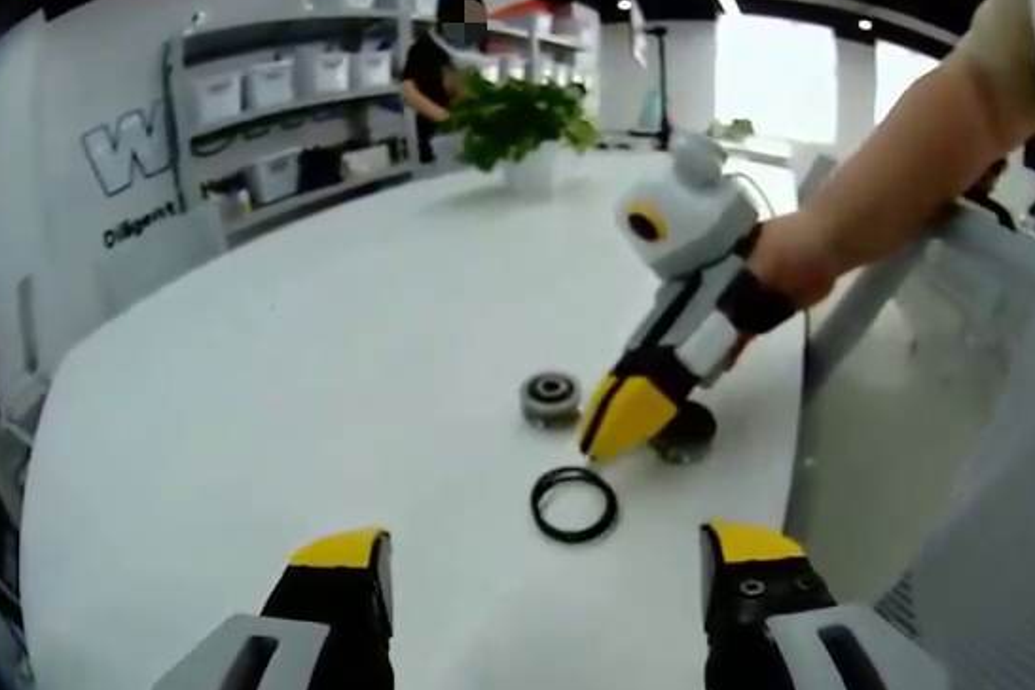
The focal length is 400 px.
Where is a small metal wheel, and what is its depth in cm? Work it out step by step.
Pixel: (548, 391)
Opposite edges: (550, 372), (550, 427)
Size in the image = 427 - 372 = 55 px
True size ≈ 3.8 cm
Distance = focal length × true size / size in the image = 400 × 3.8 / 55 = 27.6 cm
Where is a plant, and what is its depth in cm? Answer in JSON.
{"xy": [510, 116], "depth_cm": 76.1}
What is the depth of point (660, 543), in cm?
18.3
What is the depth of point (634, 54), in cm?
160.2
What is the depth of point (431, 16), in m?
1.909
